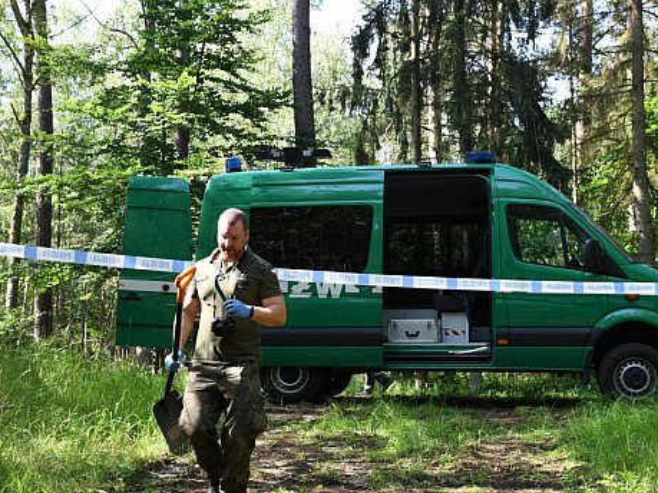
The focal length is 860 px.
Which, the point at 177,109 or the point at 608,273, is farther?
the point at 177,109

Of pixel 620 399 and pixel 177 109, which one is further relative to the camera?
pixel 177 109

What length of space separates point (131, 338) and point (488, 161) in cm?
437

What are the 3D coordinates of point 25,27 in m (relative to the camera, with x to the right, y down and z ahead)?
(-7.16, -5.15, 20.06)

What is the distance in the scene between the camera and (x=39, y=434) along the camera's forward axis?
19.2ft

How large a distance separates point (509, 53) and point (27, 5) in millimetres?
12059

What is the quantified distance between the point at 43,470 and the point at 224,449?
1.28 m

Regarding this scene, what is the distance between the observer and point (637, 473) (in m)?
5.15

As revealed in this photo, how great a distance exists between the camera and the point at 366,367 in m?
9.29

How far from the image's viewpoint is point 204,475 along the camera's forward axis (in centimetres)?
588

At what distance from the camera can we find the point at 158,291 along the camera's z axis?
30.7 ft

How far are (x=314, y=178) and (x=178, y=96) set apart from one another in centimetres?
433

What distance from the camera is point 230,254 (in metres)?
4.75

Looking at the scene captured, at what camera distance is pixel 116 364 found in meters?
8.88

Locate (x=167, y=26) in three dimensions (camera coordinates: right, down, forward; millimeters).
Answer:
(-2628, -3569, 13868)

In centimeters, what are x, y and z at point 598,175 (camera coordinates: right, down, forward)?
(703, -185, 2261)

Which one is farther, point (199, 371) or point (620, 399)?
point (620, 399)

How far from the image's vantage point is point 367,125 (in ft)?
56.7

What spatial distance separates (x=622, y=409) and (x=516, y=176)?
9.51 ft

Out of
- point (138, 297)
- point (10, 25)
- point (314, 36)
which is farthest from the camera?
point (314, 36)

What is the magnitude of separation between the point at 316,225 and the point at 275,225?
45 cm

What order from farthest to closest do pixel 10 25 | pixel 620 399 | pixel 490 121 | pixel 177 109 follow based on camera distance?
1. pixel 10 25
2. pixel 490 121
3. pixel 177 109
4. pixel 620 399

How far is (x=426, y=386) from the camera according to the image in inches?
543
